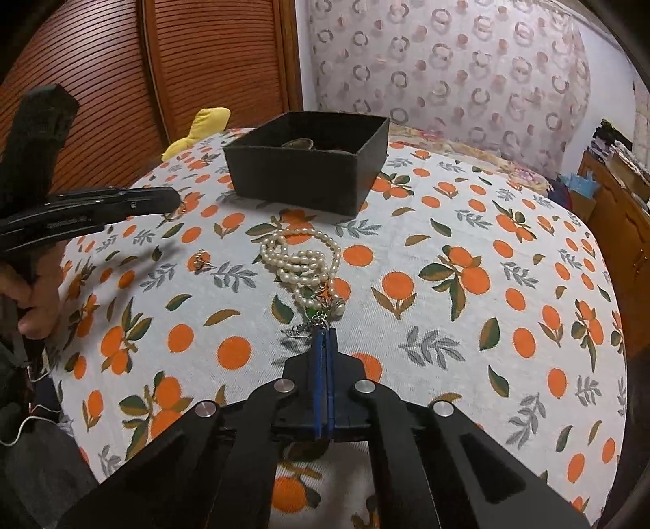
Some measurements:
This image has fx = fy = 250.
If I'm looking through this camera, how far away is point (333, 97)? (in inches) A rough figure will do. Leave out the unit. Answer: 71
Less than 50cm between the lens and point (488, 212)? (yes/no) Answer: yes
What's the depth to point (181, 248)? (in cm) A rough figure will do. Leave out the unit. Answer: 20
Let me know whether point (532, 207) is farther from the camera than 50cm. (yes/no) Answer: no
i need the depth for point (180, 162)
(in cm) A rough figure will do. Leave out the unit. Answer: 34
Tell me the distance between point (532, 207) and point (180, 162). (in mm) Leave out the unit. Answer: 520
